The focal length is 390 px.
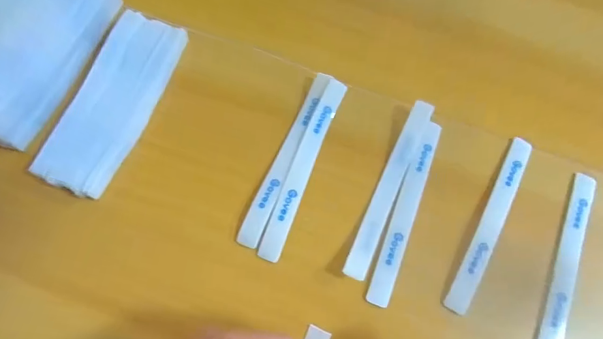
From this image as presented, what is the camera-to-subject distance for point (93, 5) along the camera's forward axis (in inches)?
9.80

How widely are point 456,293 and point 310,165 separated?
109 mm

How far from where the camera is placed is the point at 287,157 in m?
0.24

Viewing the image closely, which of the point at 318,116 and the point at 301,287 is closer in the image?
the point at 301,287

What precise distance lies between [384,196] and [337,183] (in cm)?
2.9

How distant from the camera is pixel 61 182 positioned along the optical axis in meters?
0.22

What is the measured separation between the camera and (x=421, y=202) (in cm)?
23.8

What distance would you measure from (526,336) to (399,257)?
0.08m

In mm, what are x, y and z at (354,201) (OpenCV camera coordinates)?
(32, 19, 235)

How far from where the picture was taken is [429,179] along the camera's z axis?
24.2 cm

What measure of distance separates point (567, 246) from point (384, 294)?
0.11m

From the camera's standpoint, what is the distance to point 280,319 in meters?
0.21

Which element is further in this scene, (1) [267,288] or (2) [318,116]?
(2) [318,116]

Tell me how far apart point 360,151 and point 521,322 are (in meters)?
0.13

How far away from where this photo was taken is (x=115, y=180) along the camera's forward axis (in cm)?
23.3

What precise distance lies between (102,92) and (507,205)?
0.25 meters

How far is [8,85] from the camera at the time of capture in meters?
0.21

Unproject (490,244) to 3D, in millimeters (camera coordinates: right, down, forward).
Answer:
(108, 43, 224)

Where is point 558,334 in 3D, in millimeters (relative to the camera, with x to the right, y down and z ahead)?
(140, 89, 214)

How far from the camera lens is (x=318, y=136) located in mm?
248
